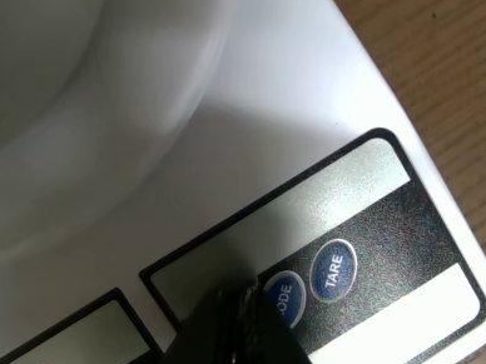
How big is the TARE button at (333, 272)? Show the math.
Real size ≈ 1.5 cm
Edge pixels: (333, 242), (333, 302)
Size in the image = 302 − 242 = 60 px
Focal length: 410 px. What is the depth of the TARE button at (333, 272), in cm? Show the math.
Distance = focal length × real size ÷ size in the image = 410 × 1.5 ÷ 60 = 10.2 cm
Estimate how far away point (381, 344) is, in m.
0.10
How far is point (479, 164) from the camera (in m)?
0.12
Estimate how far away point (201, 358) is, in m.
0.07
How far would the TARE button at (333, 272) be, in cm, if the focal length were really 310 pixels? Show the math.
Distance = focal length × real size ÷ size in the image = 310 × 1.5 ÷ 60 = 7.8 cm
